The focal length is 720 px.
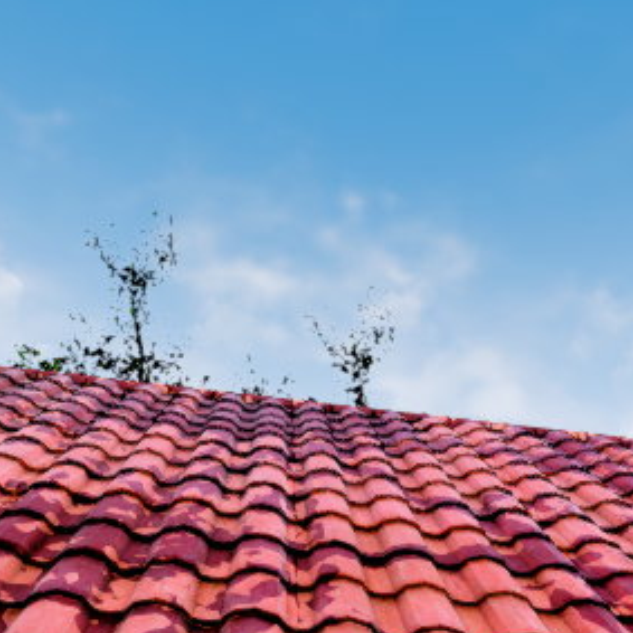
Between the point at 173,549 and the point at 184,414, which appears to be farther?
the point at 184,414

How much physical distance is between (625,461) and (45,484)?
6.18 metres

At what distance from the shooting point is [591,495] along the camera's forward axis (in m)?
6.26

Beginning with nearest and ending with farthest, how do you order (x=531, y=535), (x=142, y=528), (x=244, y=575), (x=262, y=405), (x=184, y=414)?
1. (x=244, y=575)
2. (x=142, y=528)
3. (x=531, y=535)
4. (x=184, y=414)
5. (x=262, y=405)

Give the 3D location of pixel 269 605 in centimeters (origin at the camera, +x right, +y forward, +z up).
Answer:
(-25, 358, -154)

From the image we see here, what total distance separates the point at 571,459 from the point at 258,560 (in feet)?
14.9

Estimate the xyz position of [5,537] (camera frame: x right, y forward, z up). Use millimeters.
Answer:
(-1803, 3962, -1296)

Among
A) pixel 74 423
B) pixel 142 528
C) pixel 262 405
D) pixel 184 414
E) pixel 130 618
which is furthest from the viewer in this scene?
pixel 262 405

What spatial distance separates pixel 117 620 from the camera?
344cm

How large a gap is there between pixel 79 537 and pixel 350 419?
4.40 metres

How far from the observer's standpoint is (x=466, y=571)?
14.6ft

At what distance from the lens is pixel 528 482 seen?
253 inches

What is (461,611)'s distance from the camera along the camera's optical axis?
3972 millimetres

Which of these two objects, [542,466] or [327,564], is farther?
[542,466]

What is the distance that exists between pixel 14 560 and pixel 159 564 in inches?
31.7

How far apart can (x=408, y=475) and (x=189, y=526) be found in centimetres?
261

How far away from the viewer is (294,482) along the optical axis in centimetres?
588

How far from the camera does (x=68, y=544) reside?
4.07m

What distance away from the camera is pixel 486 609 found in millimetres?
3953

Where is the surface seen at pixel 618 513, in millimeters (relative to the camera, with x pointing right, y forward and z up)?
(2534, 5816, -1681)

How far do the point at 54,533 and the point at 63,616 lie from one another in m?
1.17

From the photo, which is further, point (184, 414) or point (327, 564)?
point (184, 414)

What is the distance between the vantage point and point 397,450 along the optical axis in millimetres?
7171
